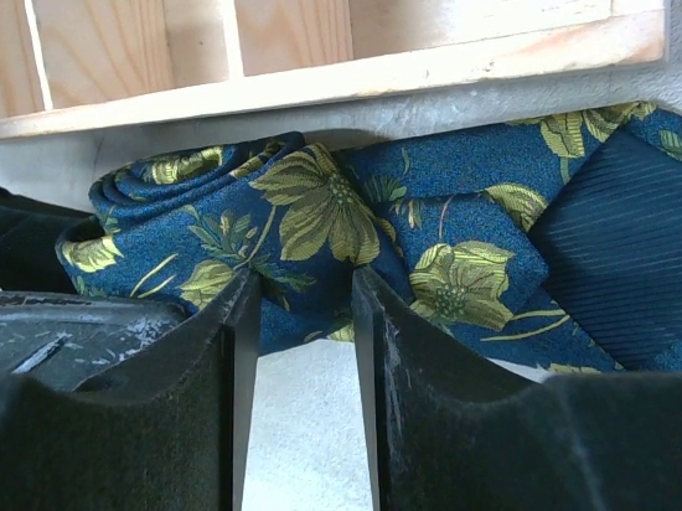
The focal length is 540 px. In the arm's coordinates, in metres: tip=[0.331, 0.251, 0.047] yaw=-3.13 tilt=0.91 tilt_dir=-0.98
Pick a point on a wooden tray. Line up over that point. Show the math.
Wooden tray: at (186, 15)
Where the gripper would land: (305, 277)
Error right in the image ~ -0.069 m
Error up in the image ~ 0.081 m
Image right, in the arm's axes = (cos(yaw), sin(yaw)) = (cos(-3.13), sin(-3.13)) = (-1.000, -0.012)
Image up, in the arm's axes = (-sin(yaw), cos(yaw)) = (0.012, -1.000)
Move = error right * image right + error up * image up = -0.069 * (-1.000, -0.012) + 0.081 * (0.012, -1.000) = (0.070, -0.080) m
Target = tip + move = (0.331, 0.251) + (0.070, -0.080) = (0.401, 0.171) m
Length of the move = sqrt(0.070**2 + (-0.080)**2) = 0.106 m
Lined up already (within 0.02 m)? 0.106 >= 0.02, so no
